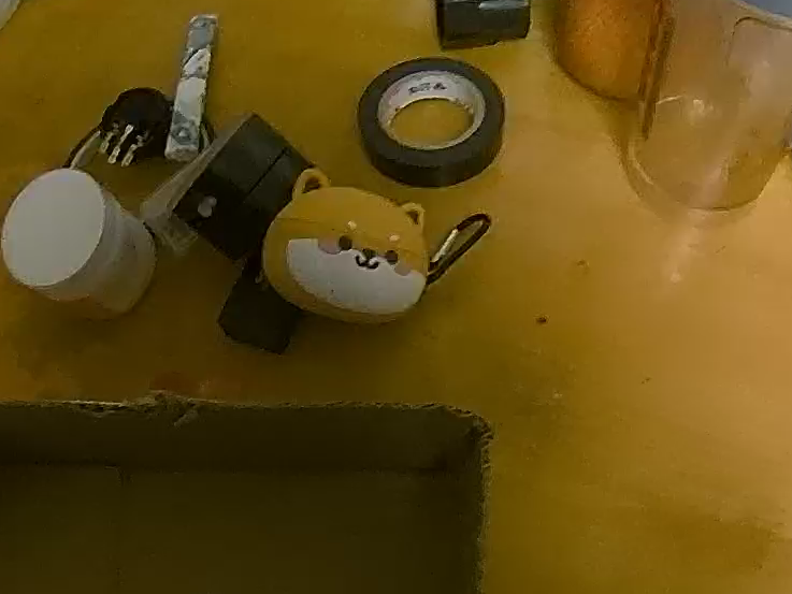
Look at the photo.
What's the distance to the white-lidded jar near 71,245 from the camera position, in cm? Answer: about 29.2 centimeters
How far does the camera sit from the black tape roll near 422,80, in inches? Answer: about 15.2 inches
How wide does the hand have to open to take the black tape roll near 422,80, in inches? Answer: about 2.8 inches
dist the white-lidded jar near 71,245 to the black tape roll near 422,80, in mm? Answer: about 194 millimeters
